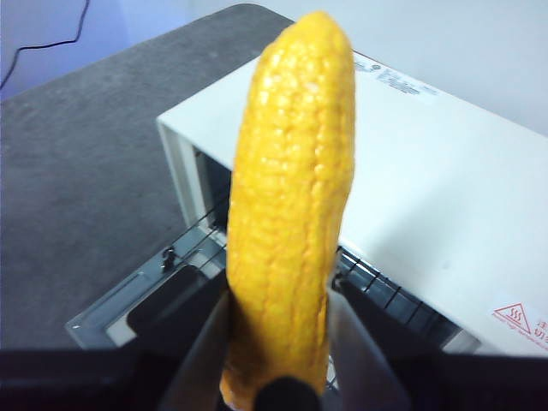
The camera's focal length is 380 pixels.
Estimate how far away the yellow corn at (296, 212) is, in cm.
10.8
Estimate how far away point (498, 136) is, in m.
0.328
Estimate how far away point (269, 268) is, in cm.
10.5
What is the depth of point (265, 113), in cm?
9.8
